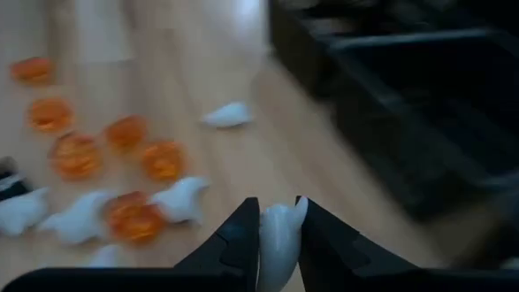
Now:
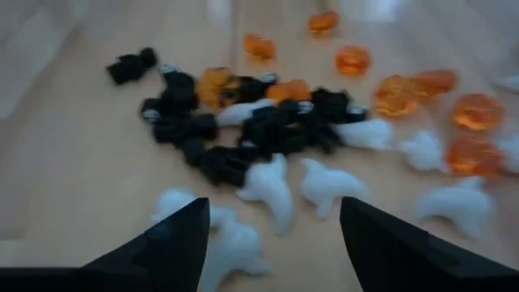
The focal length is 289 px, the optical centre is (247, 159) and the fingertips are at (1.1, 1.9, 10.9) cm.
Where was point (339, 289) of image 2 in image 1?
out of view
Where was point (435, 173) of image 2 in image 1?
[94, 242]
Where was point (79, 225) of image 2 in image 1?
out of view
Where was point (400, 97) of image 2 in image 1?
[75, 157]
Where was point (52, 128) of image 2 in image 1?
out of view
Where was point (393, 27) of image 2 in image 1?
[123, 67]
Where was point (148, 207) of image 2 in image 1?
out of view
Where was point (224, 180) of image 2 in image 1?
out of view
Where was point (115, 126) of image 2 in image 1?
out of view
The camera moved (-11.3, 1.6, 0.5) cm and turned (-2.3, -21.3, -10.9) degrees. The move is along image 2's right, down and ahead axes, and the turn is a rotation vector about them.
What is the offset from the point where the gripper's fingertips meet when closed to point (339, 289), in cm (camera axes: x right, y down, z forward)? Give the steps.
Match in image 1: out of view, so can't triangulate
Estimated depth ≈ 10.6 cm
Right of the camera = (x - centre x) · depth / focal length = (339 - 247) · 10.6 / 289 = 3.4 cm
Down from the camera = (y - centre y) · depth / focal length = (289 - 159) · 10.6 / 289 = 4.8 cm
Offset = (right, down, depth) - fingertips = (3.4, 4.8, 10.6) - (1.1, 1.9, 10.9) = (2.3, 2.9, -0.3) cm
If I closed now, would that point be between the fingertips? no
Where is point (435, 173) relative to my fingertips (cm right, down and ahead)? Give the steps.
Match in image 1: (94, 242)
Lens distortion: small
Corrected for the turn = (94, 242) rotated by (2.3, 21.3, 10.9) degrees = (204, 204)
Shift in x = 204 - 435 = -231 px
Pixels from centre = 204 - 247 = -43 px
Depth = (focal length · move right - pixels from centre · move ahead) / shift = (289 · (-11.3) - (-43) · 0.5) / (-231) = (-3265.7 - (-21.5)) / (-231) = -3244.2 / (-231) = 14.0 cm
Right of the camera = (x - centre x) · depth / focal length = (435 - 247) · 14.0 / 289 = 9.1 cm
Down from the camera = (y - centre y) · depth / focal length = (173 - 159) · 14.0 / 289 = 0.7 cm
Offset = (right, down, depth) - fingertips = (9.1, 0.7, 14.0) - (1.1, 1.9, 10.9) = (8.0, -1.2, 3.1) cm
If I closed now, would that point be between the fingertips? no
